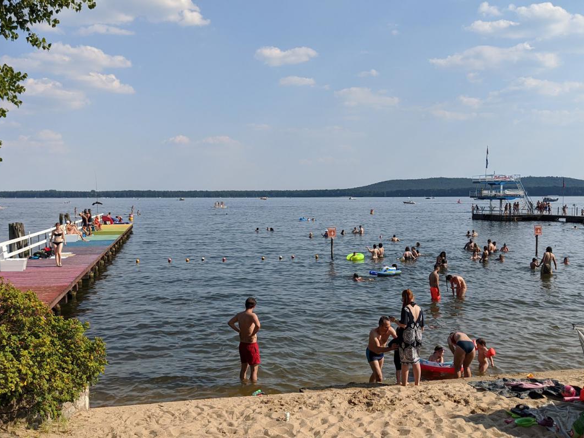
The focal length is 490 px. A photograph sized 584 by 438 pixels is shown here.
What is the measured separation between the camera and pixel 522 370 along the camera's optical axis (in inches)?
467

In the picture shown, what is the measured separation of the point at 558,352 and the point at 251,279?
15.5 metres

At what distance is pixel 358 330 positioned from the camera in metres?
15.5

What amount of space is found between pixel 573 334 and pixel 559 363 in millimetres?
3212

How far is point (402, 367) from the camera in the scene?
9.43 meters

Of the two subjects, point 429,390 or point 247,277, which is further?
point 247,277

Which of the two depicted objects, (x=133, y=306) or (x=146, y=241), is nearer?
(x=133, y=306)

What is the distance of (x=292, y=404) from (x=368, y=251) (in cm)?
2804

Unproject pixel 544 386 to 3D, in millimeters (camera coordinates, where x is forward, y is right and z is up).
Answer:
(8800, 4546, -3024)

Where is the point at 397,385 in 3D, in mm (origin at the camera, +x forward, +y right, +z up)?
(9570, 2076, -3278)

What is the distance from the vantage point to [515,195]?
231 ft

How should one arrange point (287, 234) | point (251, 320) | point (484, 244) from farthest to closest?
point (287, 234), point (484, 244), point (251, 320)

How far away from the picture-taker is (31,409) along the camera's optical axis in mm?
6703

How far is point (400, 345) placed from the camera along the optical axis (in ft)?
30.7

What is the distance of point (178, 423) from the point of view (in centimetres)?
787

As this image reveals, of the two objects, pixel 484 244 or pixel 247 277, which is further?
pixel 484 244

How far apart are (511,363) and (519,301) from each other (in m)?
8.11

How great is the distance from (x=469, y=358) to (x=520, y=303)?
31.8ft

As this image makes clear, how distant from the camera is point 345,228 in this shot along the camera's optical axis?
6458 centimetres

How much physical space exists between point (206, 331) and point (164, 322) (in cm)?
200

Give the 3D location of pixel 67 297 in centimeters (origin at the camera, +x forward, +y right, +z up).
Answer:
(1887, -877, -305)

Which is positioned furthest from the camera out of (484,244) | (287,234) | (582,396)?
(287,234)

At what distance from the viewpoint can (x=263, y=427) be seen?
7.62 meters
